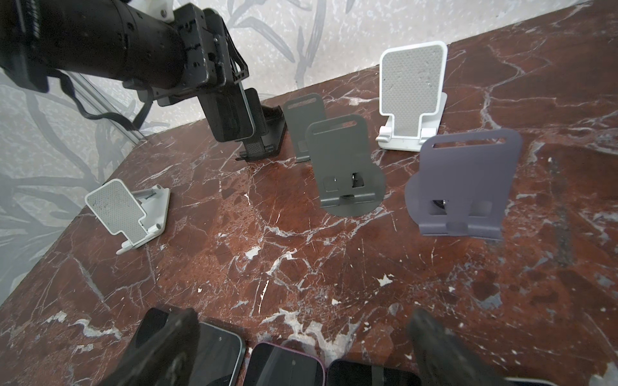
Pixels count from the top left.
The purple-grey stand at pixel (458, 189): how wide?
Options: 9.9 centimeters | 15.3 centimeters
9.9 centimeters
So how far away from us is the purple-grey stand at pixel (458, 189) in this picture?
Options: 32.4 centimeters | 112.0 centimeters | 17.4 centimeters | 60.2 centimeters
17.4 centimeters
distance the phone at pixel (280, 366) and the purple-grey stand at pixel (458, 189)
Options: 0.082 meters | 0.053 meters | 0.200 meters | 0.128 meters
0.200 meters
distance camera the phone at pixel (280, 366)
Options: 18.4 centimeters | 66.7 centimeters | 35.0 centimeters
18.4 centimeters
